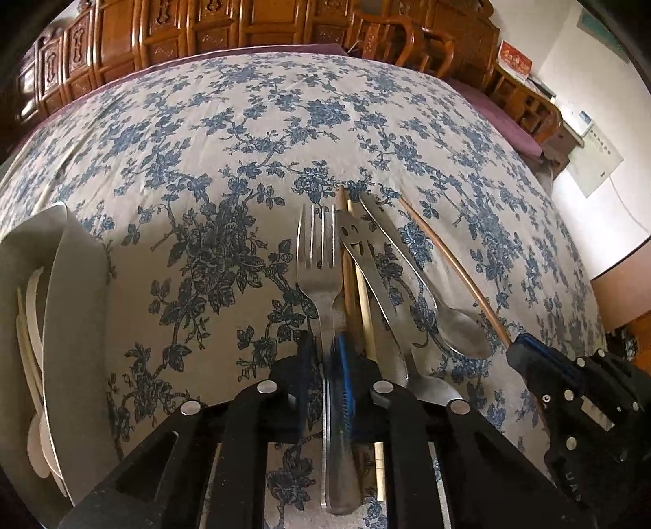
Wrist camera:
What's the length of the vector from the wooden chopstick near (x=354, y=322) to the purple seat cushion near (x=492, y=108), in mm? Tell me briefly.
Roughly 1151 mm in a straight line.
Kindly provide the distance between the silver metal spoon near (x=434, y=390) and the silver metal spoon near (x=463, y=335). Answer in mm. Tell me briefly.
43 mm or so.
